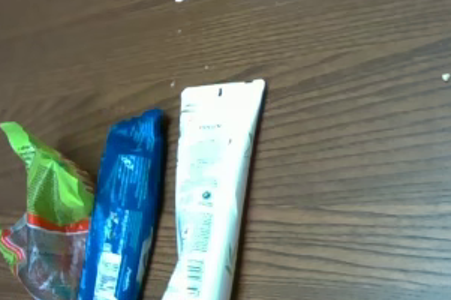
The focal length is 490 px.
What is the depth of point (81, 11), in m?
0.523
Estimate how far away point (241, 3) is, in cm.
42.8
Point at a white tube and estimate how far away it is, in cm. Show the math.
Pixel: (219, 105)
Endpoints: (176, 209), (240, 219)
Apparent size = √((240 − 176)² + (219 − 209)²) = 65 px
True size ≈ 4.9 cm
Distance from the camera = focal length × true size ÷ apparent size = 490 × 4.9 ÷ 65 = 36.9 cm
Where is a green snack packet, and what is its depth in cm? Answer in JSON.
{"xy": [39, 245], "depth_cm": 39.4}
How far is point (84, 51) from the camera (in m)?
0.506
